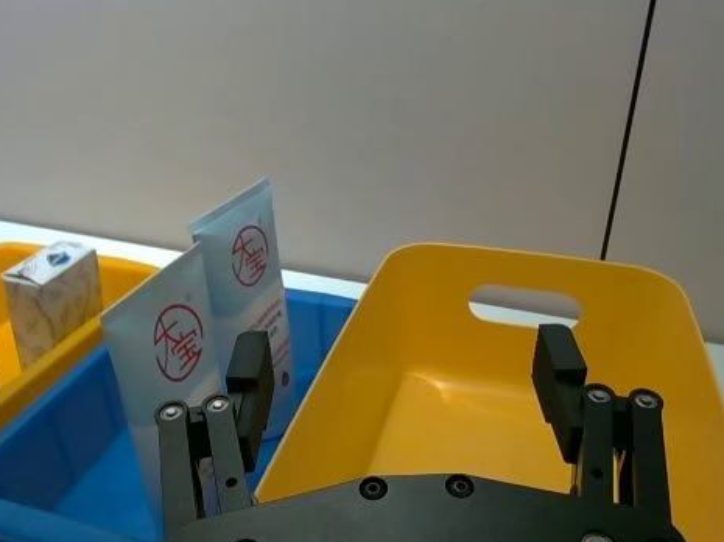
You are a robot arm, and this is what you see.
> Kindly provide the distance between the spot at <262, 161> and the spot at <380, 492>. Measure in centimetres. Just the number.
53.9
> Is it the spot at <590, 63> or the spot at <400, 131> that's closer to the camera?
spot at <590, 63>
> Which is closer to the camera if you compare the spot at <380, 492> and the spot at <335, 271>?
spot at <380, 492>
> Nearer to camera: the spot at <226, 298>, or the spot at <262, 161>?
spot at <226, 298>
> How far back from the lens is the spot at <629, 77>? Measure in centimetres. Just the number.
47.2
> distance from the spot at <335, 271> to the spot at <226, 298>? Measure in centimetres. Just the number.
29.9
